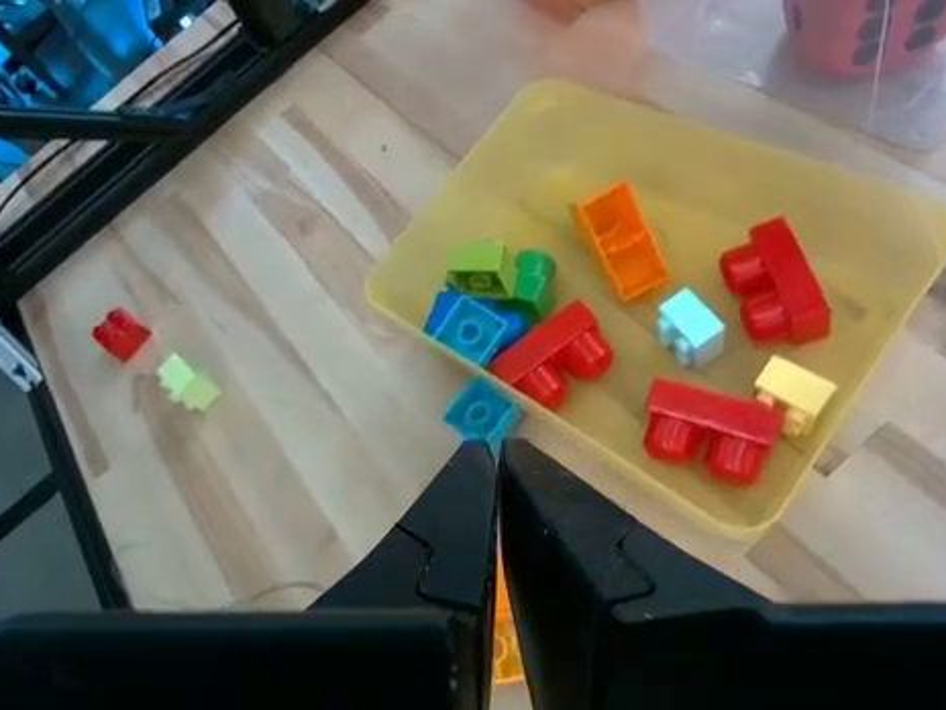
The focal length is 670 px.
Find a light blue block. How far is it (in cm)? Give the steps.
Position in the image: (688, 327)
Opposite edges: (662, 303), (717, 358)
Size in the image = √((717 - 662)² + (358 - 303)²) = 78 px
Physical size ≈ 4.3 cm
Distance from the camera = focal length × physical size / size in the image = 670 × 4.3 / 78 = 36.9 cm
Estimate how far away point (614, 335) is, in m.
0.401
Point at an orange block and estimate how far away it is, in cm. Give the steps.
Position in the image: (616, 233)
Opposite edges: (597, 194), (646, 290)
Size in the image = √((646 - 597)² + (290 - 194)²) = 108 px
Physical size ≈ 6.4 cm
Distance from the camera = focal length × physical size / size in the image = 670 × 6.4 / 108 = 39.7 cm
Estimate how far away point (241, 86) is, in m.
0.616
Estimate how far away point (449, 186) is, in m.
0.422
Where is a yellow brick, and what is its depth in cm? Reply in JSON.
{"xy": [794, 388], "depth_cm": 32.1}
